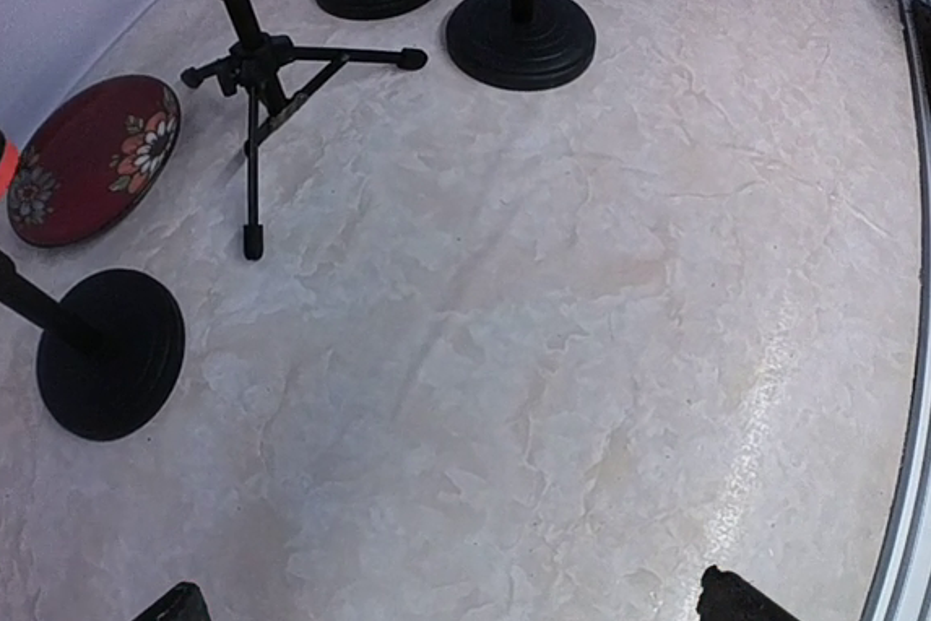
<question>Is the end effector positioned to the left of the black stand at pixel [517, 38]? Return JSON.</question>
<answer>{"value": true}</answer>
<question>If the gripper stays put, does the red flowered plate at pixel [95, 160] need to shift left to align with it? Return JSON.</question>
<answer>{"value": false}</answer>
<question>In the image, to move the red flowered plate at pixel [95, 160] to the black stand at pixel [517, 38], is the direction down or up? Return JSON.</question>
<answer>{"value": "up"}</answer>
